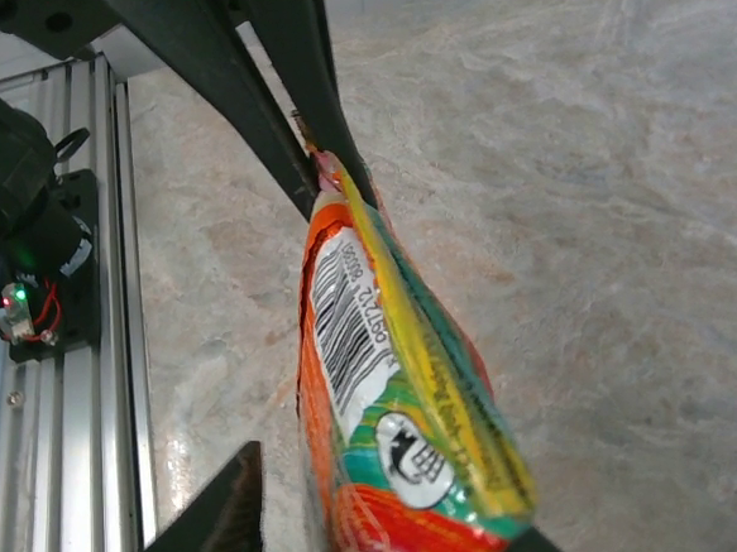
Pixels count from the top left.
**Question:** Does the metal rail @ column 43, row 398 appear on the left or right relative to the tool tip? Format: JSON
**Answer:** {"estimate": "left"}

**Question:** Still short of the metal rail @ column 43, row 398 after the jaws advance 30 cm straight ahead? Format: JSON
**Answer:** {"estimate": false}

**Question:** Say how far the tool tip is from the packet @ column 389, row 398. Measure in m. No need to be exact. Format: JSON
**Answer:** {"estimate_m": 0.04}

